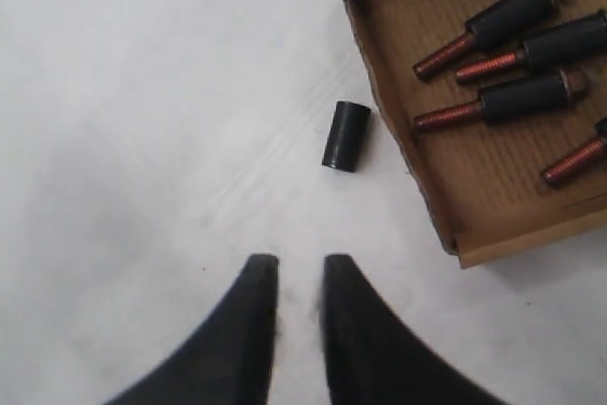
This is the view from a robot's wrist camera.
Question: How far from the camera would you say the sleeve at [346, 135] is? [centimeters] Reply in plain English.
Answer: The sleeve at [346, 135] is at a depth of 26.0 centimeters.

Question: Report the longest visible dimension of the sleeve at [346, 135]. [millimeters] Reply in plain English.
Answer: The longest side of the sleeve at [346, 135] is approximately 35 millimeters.

